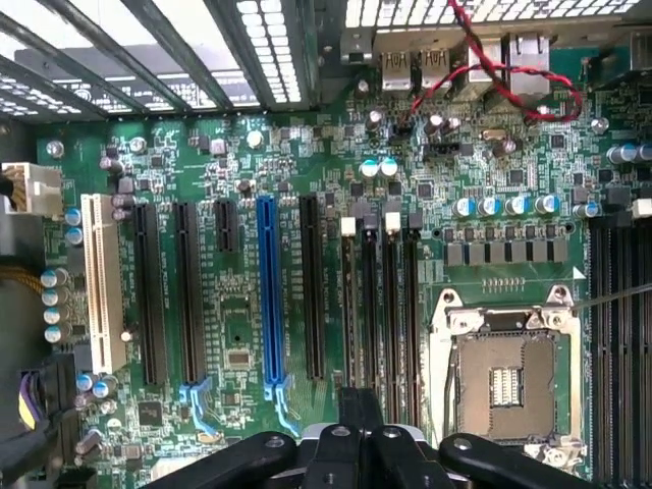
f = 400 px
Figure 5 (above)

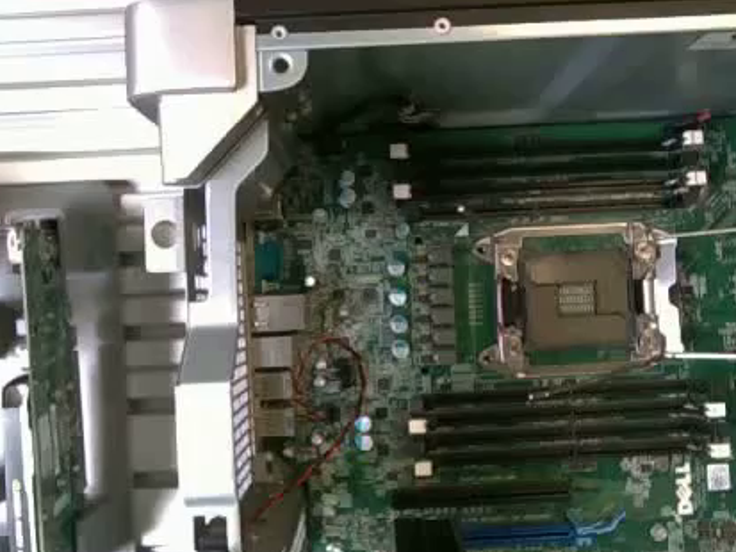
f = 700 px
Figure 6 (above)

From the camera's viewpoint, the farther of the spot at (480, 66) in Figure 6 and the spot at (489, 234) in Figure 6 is the spot at (489, 234) in Figure 6.
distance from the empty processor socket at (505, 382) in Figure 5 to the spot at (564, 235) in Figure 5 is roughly 8 centimetres
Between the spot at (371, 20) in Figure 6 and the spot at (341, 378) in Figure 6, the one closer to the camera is the spot at (371, 20) in Figure 6.
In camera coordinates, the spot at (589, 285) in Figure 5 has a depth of 20 centimetres.
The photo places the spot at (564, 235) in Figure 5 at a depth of 20 centimetres.
